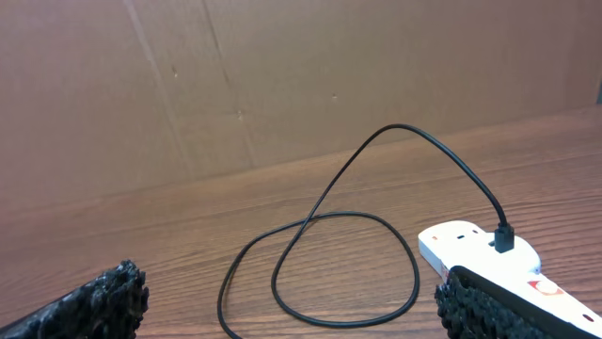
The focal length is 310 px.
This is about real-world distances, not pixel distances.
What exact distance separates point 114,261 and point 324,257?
0.326 meters

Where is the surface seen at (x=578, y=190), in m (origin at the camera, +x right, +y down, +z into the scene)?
(0.341, 0.028, 0.368)

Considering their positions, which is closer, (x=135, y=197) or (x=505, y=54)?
(x=505, y=54)

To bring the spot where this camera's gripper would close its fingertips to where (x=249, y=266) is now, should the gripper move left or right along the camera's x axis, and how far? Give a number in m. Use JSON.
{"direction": "left", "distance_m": 0.061}

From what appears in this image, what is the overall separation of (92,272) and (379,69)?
1.886 feet

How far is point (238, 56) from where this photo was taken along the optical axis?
0.568 meters

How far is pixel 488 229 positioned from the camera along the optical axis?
1.132ft

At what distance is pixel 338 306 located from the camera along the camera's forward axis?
0.301 metres

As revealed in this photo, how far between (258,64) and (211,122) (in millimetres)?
154

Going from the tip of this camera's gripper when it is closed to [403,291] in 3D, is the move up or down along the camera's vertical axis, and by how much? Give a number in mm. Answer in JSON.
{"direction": "down", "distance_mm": 86}

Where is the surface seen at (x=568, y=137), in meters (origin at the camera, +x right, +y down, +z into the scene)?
(0.429, -0.049, 0.479)

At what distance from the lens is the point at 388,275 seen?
0.321 m

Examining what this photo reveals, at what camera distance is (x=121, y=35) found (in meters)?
0.565

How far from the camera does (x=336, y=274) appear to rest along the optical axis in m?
0.338

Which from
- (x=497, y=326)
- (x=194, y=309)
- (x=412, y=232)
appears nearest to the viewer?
(x=497, y=326)

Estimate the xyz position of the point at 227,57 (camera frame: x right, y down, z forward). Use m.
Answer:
(-0.133, -0.206, 0.570)

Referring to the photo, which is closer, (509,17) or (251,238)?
(251,238)

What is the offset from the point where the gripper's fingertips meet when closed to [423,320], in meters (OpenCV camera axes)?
(0.111, 0.100, 0.173)

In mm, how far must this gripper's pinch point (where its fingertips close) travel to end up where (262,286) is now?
275

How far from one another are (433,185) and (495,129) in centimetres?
22.2

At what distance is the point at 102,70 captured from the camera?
59.5 cm

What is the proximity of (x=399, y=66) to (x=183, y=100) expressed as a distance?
1.375 ft

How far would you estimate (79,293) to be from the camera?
0.071 metres

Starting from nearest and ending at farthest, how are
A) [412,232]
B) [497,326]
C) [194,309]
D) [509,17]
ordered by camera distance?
[497,326] < [194,309] < [412,232] < [509,17]

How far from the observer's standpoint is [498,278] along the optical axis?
0.755 ft

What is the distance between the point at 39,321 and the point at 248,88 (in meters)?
0.563

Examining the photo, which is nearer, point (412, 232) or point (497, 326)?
point (497, 326)
